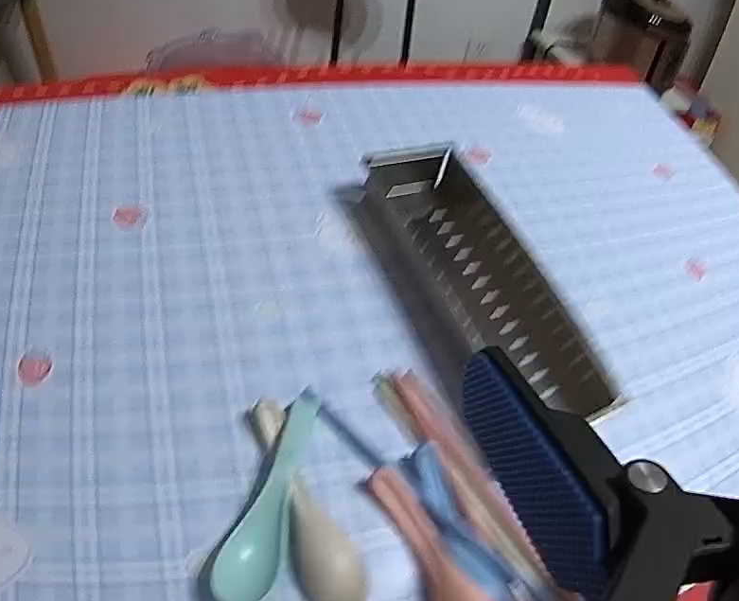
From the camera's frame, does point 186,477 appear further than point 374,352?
No

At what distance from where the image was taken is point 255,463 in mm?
354

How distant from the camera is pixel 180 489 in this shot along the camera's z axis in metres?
0.332

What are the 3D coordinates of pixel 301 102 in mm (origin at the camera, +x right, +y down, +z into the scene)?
(-70, -211, 596)

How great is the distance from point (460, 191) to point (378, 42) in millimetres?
1070

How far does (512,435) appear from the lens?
4.00 inches

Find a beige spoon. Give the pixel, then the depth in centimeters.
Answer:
(325, 549), 32.1 centimeters

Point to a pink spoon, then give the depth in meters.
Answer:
[458,592], 0.315 meters

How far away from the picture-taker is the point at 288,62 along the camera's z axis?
140.4cm

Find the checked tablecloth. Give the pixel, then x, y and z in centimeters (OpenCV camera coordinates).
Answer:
(136, 270), at (-17.8, -2.1, 42.2)

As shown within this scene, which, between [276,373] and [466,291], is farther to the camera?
[466,291]

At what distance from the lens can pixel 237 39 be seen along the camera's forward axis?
128.8cm

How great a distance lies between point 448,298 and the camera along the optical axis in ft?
1.371

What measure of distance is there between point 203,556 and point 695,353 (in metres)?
0.440

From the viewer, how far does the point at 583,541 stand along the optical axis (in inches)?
3.04

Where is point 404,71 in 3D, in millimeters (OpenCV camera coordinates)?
(51, -277, 679)

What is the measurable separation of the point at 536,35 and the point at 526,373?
144.7cm

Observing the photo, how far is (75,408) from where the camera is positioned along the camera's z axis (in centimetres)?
34.4

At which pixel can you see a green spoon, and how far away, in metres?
[259, 521], 0.332 metres

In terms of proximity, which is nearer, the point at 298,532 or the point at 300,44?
the point at 298,532

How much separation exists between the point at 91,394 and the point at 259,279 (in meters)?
0.155
